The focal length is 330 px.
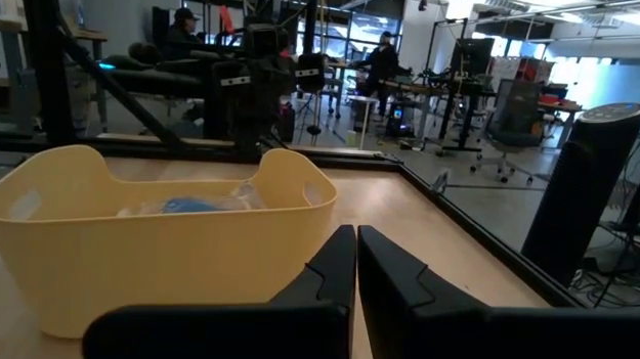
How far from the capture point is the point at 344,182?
690 millimetres

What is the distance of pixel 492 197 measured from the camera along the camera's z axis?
3157 millimetres

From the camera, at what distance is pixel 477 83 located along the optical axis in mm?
3971

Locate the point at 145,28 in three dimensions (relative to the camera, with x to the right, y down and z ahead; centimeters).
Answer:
(-235.3, -204.7, 447.6)

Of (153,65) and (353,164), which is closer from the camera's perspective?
(353,164)

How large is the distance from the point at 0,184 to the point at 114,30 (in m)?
5.024

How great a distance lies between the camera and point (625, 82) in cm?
422.0

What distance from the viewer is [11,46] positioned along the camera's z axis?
2140 millimetres

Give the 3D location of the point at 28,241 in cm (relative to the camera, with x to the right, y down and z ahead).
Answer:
(-19.2, 4.1, 21.8)

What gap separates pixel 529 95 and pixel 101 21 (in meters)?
5.230

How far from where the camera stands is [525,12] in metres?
4.868

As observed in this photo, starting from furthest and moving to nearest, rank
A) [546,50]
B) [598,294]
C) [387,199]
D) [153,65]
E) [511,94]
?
[546,50], [511,94], [598,294], [153,65], [387,199]

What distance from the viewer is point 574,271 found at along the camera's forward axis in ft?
2.966

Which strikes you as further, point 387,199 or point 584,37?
point 584,37

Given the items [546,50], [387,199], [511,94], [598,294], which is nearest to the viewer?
[387,199]

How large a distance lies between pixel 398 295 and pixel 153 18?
5437mm

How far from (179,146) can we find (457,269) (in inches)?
23.54

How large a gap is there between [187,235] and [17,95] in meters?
2.858

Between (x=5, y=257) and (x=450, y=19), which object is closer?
(x=5, y=257)

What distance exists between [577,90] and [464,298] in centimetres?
604.6

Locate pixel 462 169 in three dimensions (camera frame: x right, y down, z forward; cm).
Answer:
(171.1, -12.2, 395.6)

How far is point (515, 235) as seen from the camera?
2.449 m

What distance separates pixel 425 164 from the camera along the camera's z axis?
13.173 feet
